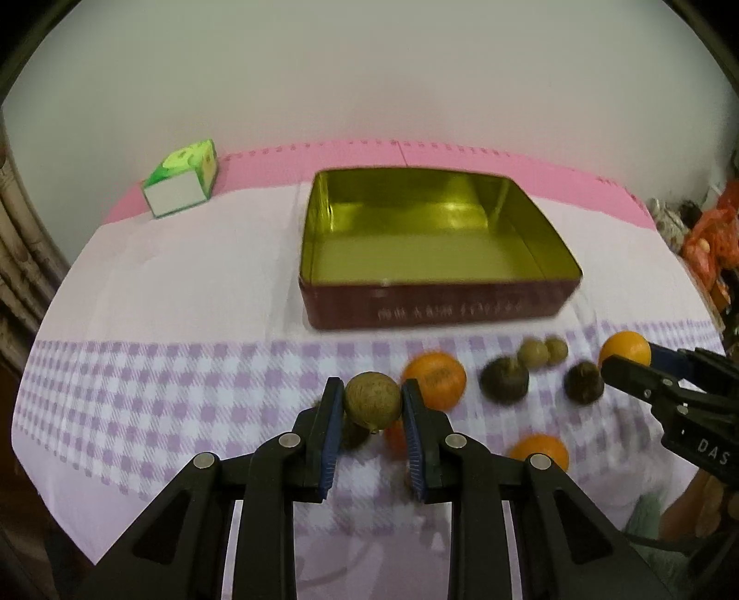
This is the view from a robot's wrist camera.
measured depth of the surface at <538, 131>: 40.4 cm
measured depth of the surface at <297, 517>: 13.4 cm
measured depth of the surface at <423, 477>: 6.7 cm
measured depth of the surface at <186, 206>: 32.8 cm
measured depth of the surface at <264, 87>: 34.4 cm
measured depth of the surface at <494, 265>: 26.2 cm
